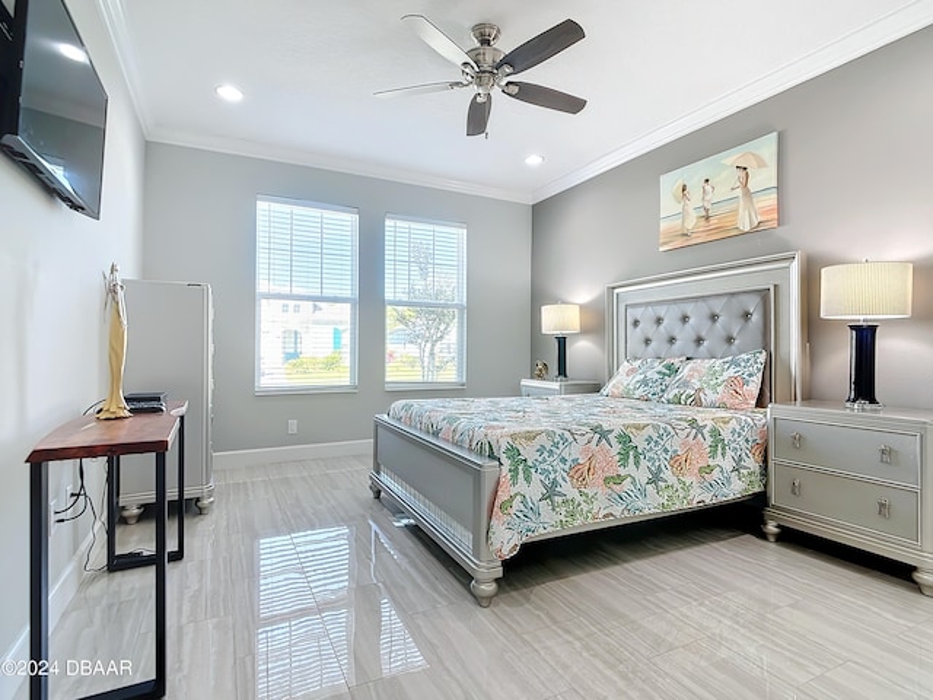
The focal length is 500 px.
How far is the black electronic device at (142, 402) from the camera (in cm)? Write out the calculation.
Endpoints: (125, 403), (165, 401)
True span ≈ 18.4 cm
Apparent span = sqrt((165 - 125)^2 + (403 - 401)^2) = 40 px
Depth = focal length * true span / apparent span = 500 * 18.4 / 40 = 230.0 cm
